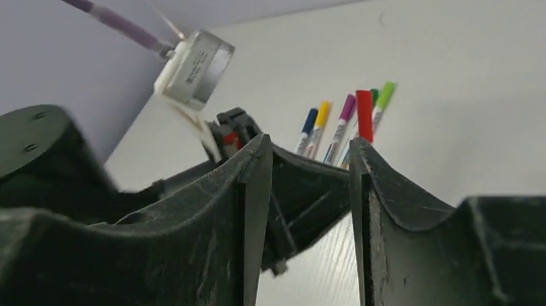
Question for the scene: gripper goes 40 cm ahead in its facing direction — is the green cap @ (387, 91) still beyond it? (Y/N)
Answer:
N
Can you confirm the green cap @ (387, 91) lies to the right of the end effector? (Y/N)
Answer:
Y
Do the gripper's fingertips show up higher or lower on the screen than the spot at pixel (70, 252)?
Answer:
higher
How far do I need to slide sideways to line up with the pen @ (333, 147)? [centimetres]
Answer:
right 1.1
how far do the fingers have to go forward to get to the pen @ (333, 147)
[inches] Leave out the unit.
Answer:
7.4
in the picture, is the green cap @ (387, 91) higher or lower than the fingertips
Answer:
higher
